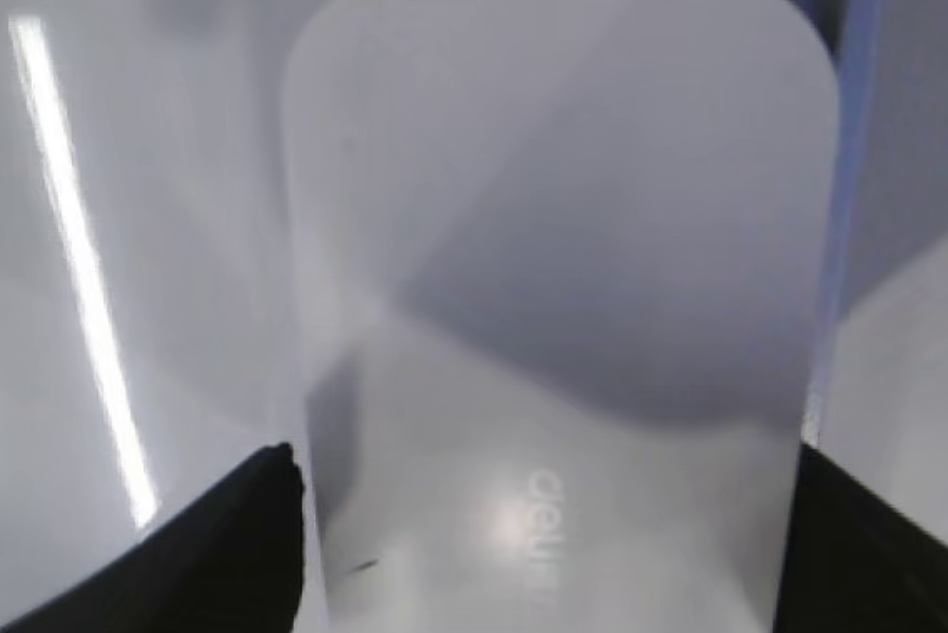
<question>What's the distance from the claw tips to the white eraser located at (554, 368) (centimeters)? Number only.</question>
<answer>3.2</answer>
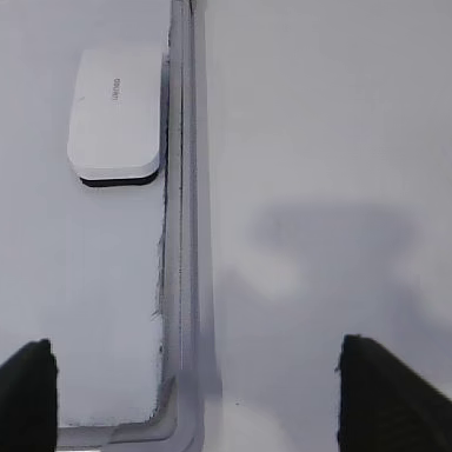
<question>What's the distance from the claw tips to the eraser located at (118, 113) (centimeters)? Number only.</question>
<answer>31.3</answer>
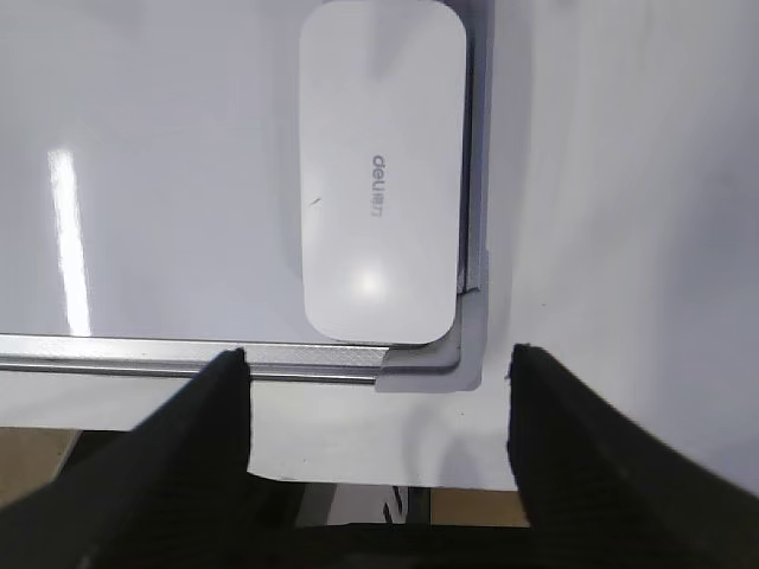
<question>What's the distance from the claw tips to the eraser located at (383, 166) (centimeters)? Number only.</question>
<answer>11.4</answer>
